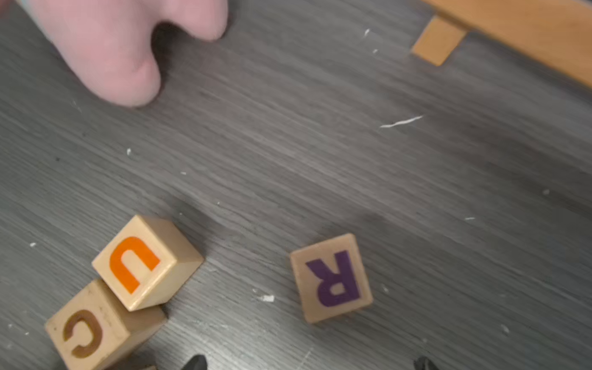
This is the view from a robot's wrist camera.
- far object the wooden stand located at (579,43) vs pixel (162,144): pixel (162,144)
- far object pixel (419,341) vs pixel (146,30): pixel (146,30)
- far object pixel (470,294) vs pixel (559,19): pixel (470,294)
